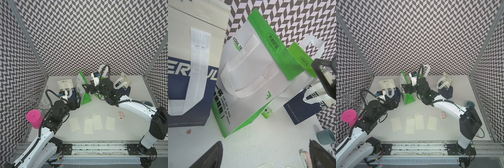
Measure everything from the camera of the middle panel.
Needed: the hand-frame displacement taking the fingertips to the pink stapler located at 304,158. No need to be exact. The pink stapler located at 304,158 is 18 cm to the right, 35 cm down and 18 cm forward.
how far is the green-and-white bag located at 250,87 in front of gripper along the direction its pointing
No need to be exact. 15 cm ahead.
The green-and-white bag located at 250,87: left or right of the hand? It's left for the green-and-white bag located at 250,87.
